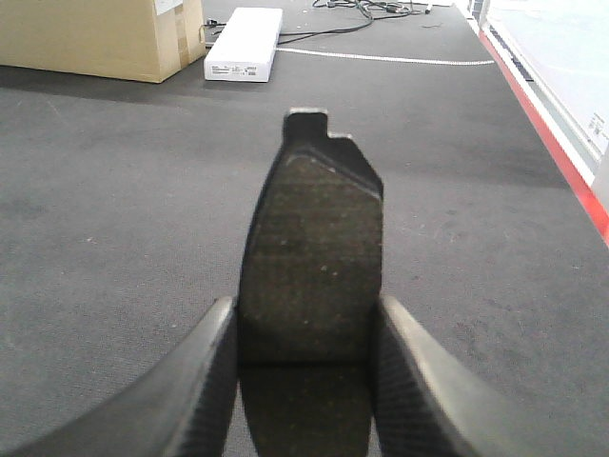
Is point (22, 30) at a shallower depth than point (264, 131)?
nope
Is point (259, 31) less than 50 cm from the camera?
nope
please estimate depth for point (549, 226)
[centimetres] A rough figure will do. Leave out the unit.
61
Which object has the greater depth, point (546, 407) or point (371, 58)?
point (371, 58)
How long would a straight line from point (253, 71) to point (371, 58) be (centimetres)? A rough figure will do. Leave out the unit.
36
How far is point (253, 71) from me, looking through this camera (centimetres)? A rough figure will do. Leave out the unit.
103
